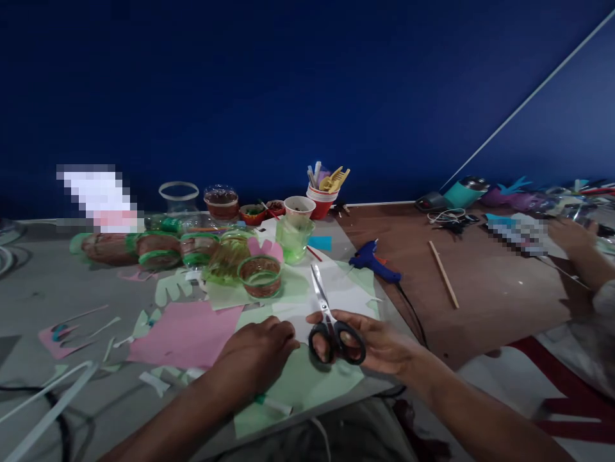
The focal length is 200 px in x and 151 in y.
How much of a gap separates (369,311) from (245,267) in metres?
0.234

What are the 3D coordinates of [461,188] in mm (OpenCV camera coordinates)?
(474, -172, 616)

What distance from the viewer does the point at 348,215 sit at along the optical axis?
569 mm

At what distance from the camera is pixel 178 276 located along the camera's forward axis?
371mm

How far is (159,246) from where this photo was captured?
14.38 inches

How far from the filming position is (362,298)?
37.0 centimetres

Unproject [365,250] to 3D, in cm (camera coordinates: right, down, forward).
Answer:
(12.9, 5.7, 45.1)

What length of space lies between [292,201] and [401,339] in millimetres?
402

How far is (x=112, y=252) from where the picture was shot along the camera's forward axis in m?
0.345

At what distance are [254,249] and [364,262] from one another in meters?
0.237

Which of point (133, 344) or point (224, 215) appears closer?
point (133, 344)

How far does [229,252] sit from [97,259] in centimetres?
21.5

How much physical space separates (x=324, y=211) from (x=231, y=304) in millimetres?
345

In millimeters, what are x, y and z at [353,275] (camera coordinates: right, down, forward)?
(94, 119, 412)

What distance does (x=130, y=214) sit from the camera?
0.399 metres

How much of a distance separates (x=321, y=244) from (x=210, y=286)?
0.806ft

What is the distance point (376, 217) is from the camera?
58.8 cm

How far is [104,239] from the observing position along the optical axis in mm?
343

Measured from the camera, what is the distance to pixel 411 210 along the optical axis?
642mm
